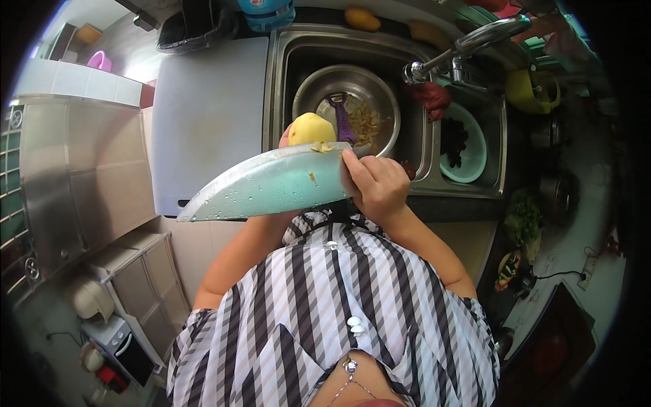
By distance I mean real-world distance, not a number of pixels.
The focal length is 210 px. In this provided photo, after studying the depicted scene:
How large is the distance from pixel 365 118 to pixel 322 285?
63.2cm

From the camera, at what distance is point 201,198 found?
189 mm

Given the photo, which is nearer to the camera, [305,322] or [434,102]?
[305,322]

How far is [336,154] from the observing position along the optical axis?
0.887ft

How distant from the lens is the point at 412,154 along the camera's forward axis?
57.5 centimetres

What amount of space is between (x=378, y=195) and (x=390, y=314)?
14.5cm

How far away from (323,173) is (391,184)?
9.0 cm

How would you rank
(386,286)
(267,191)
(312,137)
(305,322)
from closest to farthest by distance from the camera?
(305,322), (386,286), (267,191), (312,137)

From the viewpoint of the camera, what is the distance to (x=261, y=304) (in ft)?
0.592

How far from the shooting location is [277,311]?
0.576 ft

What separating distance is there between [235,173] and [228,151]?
0.252m

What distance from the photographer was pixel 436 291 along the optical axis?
18.6 centimetres

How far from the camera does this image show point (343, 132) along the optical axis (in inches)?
25.68

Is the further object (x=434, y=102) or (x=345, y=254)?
(x=434, y=102)

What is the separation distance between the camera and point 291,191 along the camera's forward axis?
0.233 meters

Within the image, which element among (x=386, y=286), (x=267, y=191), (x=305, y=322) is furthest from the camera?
(x=267, y=191)

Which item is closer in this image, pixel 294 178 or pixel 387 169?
pixel 294 178

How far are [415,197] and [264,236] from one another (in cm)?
40.6

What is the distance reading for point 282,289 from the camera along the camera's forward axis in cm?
19.0

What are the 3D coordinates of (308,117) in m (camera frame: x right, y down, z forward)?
(-0.006, -0.116, 0.259)

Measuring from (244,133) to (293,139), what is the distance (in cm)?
20.9

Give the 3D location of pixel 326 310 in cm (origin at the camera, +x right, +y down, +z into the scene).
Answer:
(1.2, 9.6, 17.3)

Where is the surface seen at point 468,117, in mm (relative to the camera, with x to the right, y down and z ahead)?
(588, -332, 576)
